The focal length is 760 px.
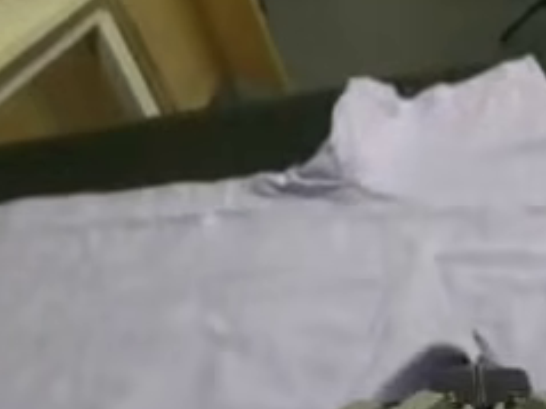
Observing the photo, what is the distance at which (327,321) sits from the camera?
1.212ft

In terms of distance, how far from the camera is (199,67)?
2504 millimetres

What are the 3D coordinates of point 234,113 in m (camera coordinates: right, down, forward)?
(-0.029, -0.076, 0.646)

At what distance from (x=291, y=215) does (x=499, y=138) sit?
0.460ft

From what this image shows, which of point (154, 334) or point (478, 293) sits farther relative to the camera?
point (154, 334)

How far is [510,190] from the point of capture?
1.345 feet

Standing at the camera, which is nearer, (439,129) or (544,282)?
(544,282)

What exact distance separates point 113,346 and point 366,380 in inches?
6.67

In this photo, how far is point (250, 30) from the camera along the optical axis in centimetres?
237.9

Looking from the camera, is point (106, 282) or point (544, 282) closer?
point (544, 282)

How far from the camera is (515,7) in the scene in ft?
8.479

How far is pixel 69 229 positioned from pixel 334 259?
0.728ft

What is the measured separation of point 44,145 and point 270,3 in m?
2.998

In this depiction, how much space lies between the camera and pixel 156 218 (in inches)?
20.98

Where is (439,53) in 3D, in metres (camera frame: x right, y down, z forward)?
(0.566, -0.514, 2.510)

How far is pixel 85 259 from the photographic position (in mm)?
523

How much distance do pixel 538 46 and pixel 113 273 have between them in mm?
2048

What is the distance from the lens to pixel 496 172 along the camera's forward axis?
0.432 meters

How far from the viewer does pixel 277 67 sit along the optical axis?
7.802ft

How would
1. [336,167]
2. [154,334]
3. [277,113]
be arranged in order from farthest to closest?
[277,113] > [336,167] > [154,334]

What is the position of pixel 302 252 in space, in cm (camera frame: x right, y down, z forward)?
(1.8, 2.8, 43.9)

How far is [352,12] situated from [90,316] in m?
2.819

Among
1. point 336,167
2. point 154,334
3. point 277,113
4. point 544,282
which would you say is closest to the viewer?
point 544,282
